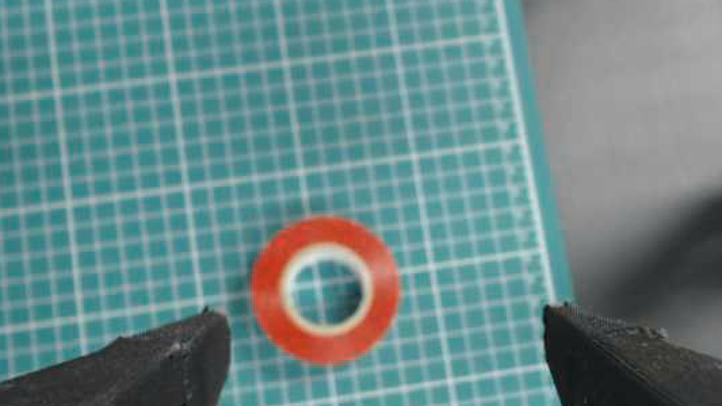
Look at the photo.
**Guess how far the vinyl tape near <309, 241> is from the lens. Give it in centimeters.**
34.8 cm

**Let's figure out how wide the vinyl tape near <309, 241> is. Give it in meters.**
0.058 m

